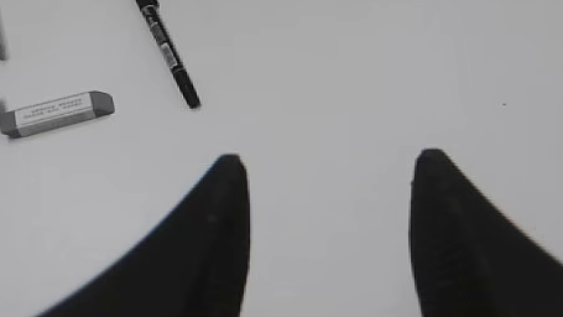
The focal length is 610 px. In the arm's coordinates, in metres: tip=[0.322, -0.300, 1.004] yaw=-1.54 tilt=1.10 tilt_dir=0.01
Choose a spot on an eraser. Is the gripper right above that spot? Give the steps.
Eraser: at (42, 118)
Spot straight below the gripper: below the picture
Offset right in the picture ≈ -0.164 m
Offset up in the picture ≈ 0.158 m
Picture right, in the arm's axes = (cos(yaw), sin(yaw)) = (cos(-1.54), sin(-1.54)) = (0.031, -1.000)
Picture up, in the arm's axes = (-sin(yaw), cos(yaw)) = (1.000, 0.031)
Move = offset right × picture right + offset up × picture up = -0.164 × (0.031, -1.000) + 0.158 × (1.000, 0.031) = (0.153, 0.169) m
New position = tip + move = (0.322, -0.300) + (0.153, 0.169) = (0.475, -0.131) m
Distance to move = √(0.153² + 0.169²) = 0.228 m
Lined up (within 0.02 m)? 0.228 ≥ 0.02, so no
